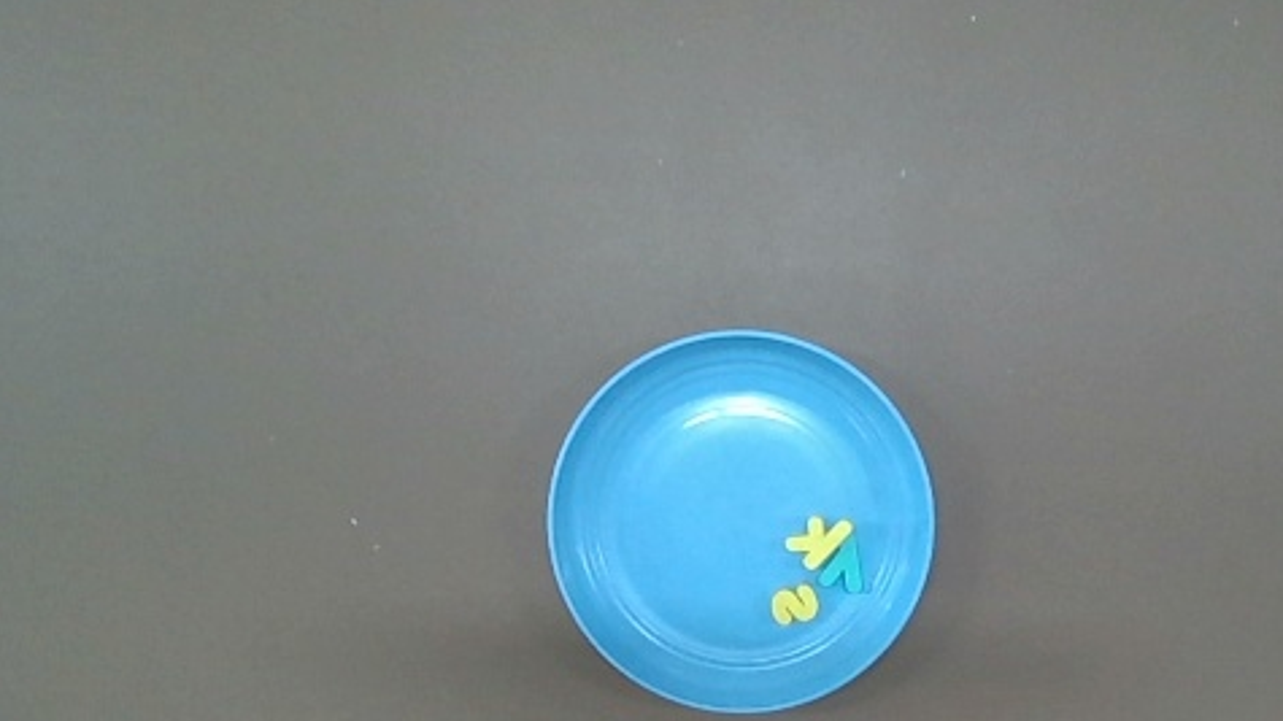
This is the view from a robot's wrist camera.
The width of the blue plate at [744, 519] is 0.195m.
The camera is separated from the blue plate at [744, 519] by 0.552m.
